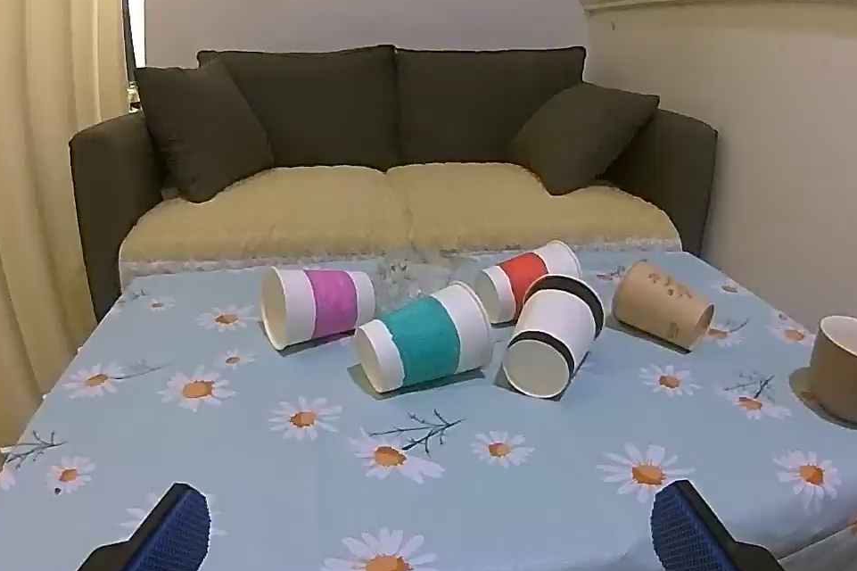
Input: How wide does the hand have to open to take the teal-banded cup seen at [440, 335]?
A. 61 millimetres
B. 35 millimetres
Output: A.
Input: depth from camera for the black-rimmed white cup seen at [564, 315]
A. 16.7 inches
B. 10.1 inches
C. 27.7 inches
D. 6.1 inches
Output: A.
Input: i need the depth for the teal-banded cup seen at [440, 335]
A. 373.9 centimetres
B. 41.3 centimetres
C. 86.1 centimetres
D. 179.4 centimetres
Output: B.
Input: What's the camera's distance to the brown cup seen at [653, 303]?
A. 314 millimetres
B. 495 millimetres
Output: B.
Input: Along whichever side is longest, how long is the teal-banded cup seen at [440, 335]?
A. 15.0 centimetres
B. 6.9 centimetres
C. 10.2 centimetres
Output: C.
